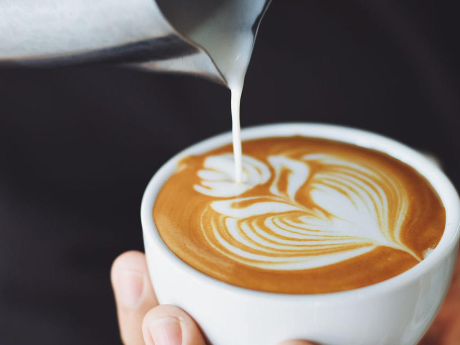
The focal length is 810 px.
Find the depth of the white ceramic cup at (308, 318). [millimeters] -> It's about 234 millimeters away.
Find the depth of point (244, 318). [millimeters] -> It's about 237 millimeters away.
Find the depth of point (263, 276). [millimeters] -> It's about 246 millimeters away.
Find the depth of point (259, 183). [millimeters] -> It's about 294 millimeters away.
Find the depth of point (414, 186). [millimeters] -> It's about 290 millimeters away.
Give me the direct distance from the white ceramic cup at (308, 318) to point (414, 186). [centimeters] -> About 8.3 centimeters.
